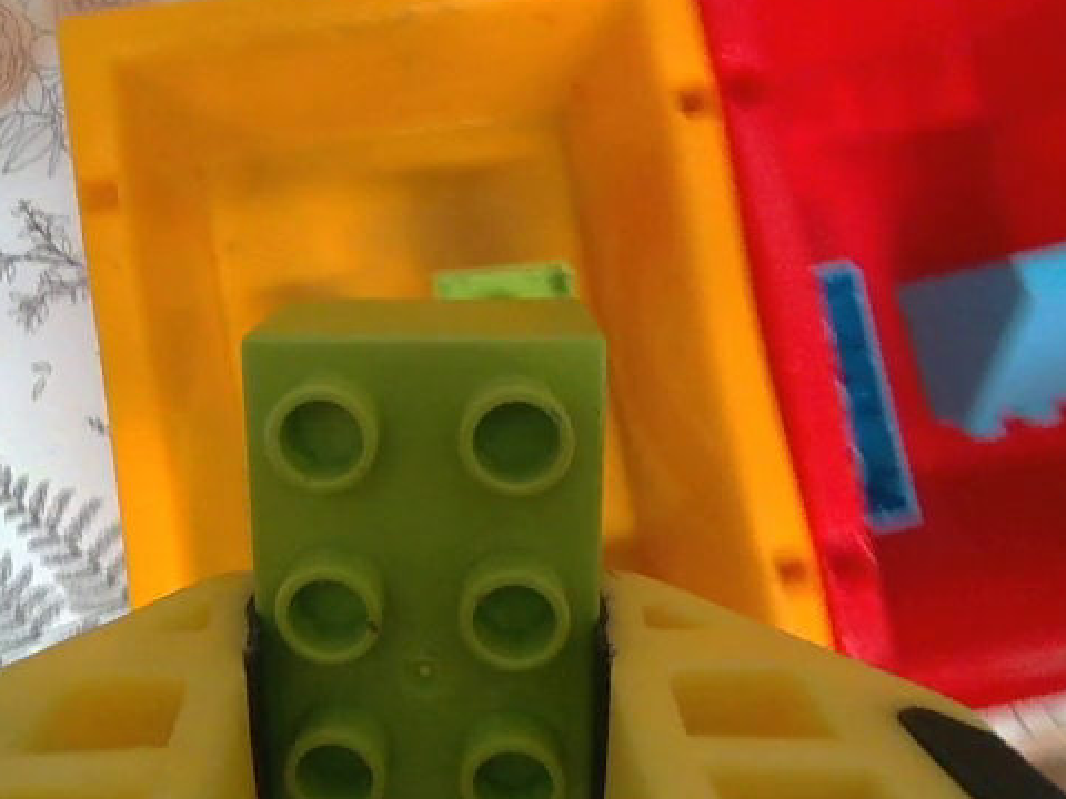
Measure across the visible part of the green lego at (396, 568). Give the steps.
Real span ≈ 3.2 cm
Edge pixels: (256, 568), (598, 568)
Span in the image = 598 − 256 = 342 px
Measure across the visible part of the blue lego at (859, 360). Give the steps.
Real span ≈ 6.6 cm
Edge pixels: (839, 263), (896, 530)
Span in the image = √((896 − 839)² + (530 − 263)²) = 273 px
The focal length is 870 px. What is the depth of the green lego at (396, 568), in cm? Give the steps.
Distance from the camera = focal length × real span ÷ span in the image = 870 × 3.2 ÷ 342 = 8.1 cm
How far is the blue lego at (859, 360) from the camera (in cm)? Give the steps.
Distance from the camera = focal length × real span ÷ span in the image = 870 × 6.6 ÷ 273 = 21.0 cm
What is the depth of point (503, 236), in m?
0.234
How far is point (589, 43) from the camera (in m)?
0.189
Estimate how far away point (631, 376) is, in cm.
21.0
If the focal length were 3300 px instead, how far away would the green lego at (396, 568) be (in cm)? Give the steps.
Distance from the camera = focal length × real span ÷ span in the image = 3300 × 3.2 ÷ 342 = 30.9 cm
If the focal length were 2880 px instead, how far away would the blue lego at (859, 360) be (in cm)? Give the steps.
Distance from the camera = focal length × real span ÷ span in the image = 2880 × 6.6 ÷ 273 = 69.6 cm
